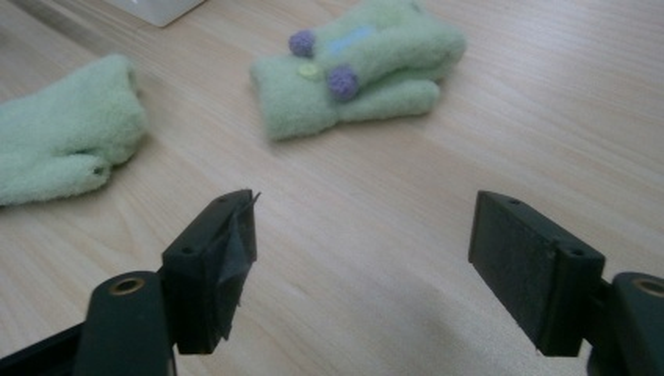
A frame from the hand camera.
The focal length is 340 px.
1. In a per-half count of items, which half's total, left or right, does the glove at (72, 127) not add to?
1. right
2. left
1
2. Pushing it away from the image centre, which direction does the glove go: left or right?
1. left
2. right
1
